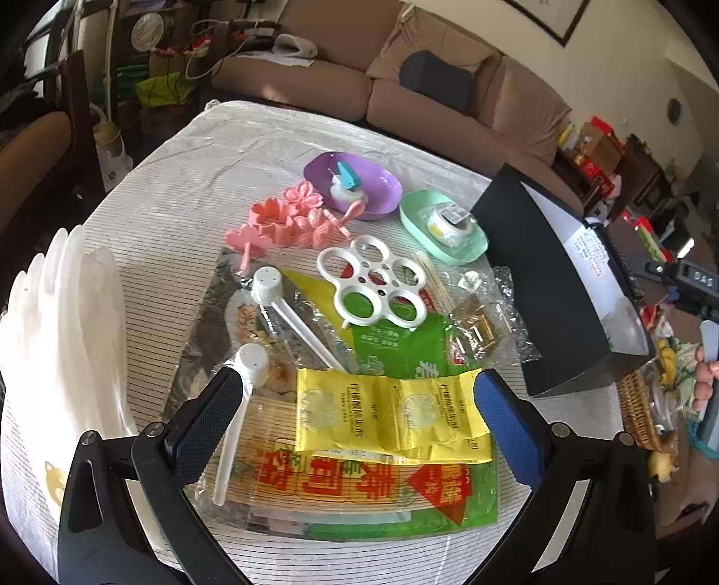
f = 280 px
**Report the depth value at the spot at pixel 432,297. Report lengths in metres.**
0.295 metres

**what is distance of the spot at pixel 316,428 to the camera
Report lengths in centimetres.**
15.5 centimetres

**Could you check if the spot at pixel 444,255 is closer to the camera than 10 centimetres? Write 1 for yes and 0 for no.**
0

